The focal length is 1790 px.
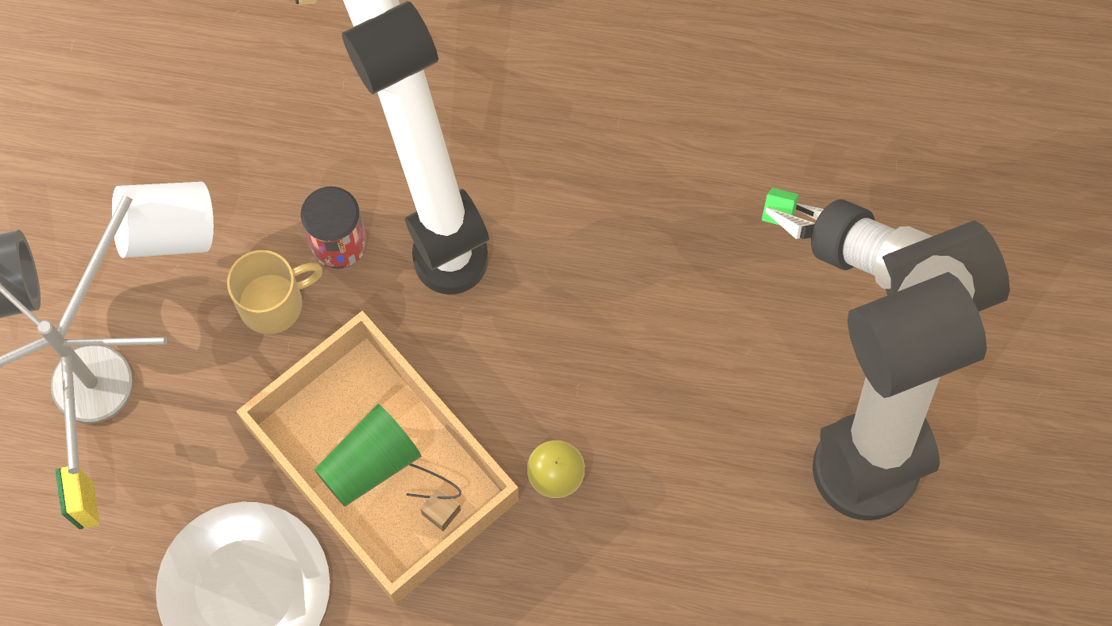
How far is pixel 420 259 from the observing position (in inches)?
91.29

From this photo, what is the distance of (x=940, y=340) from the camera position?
183.5 centimetres

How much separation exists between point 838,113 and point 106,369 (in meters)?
1.024

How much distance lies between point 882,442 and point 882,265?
0.202 meters

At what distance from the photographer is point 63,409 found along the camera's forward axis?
7.453ft

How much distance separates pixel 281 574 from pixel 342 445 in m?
0.184

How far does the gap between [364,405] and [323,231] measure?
228mm

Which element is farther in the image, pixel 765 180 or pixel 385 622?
pixel 765 180

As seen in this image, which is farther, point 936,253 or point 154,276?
point 154,276

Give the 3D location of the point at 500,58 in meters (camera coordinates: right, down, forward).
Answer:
(-0.076, -0.348, 2.450)

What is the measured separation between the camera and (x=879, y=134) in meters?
2.420

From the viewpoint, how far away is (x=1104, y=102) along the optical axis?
2438mm

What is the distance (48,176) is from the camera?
238.7cm

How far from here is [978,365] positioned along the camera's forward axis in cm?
231.8

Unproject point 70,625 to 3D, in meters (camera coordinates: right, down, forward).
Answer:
(-0.595, 0.383, 2.199)

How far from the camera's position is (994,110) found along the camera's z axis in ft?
7.982

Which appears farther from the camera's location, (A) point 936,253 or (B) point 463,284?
(B) point 463,284
